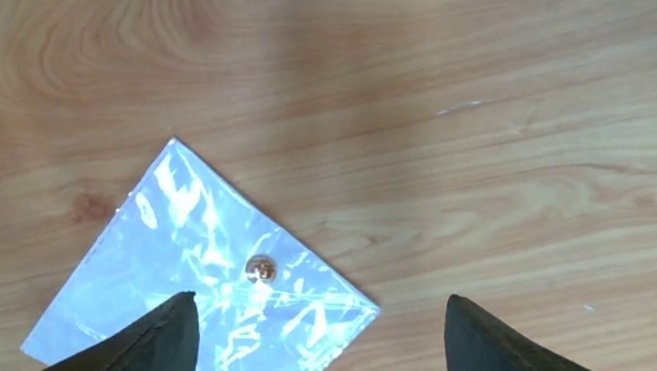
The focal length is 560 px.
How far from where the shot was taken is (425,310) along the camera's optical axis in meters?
0.200

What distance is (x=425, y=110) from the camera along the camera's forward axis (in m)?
0.176

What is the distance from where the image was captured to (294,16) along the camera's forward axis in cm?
17.1

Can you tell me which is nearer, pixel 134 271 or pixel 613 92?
pixel 613 92

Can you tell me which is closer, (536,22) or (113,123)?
(536,22)

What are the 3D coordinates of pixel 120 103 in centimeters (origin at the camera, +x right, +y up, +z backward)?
(-6.9, 2.7, -18.7)

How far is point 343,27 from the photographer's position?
6.73 inches

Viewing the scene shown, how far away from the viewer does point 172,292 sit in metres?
0.206

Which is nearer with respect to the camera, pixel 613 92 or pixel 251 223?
pixel 613 92

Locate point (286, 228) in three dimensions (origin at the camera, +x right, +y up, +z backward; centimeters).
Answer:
(-1.5, -1.5, -19.5)

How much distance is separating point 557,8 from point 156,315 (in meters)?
0.135

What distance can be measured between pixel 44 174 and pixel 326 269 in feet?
0.347

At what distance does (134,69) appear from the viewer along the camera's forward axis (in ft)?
0.600

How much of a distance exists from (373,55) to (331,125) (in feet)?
0.082

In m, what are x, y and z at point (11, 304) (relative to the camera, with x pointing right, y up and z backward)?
(-0.129, -0.048, -0.222)

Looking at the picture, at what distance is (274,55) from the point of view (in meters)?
0.176

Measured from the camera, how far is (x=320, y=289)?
0.199 meters

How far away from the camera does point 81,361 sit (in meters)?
0.093

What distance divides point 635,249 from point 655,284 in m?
0.016

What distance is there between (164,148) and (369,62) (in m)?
0.073

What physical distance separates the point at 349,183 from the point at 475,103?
4.7 cm
